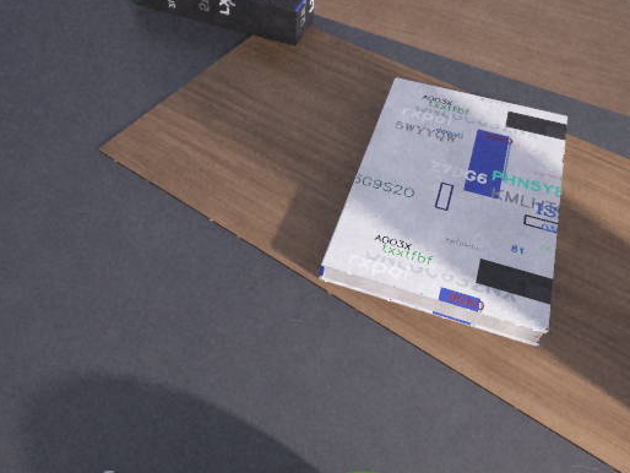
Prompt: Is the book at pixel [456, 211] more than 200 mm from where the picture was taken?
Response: Yes.

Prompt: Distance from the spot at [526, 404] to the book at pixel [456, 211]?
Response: ~140 mm.

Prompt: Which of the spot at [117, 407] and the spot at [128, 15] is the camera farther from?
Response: The spot at [128, 15].

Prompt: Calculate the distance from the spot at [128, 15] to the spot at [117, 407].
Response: ~428 mm.

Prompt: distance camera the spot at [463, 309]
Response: ~387 mm.

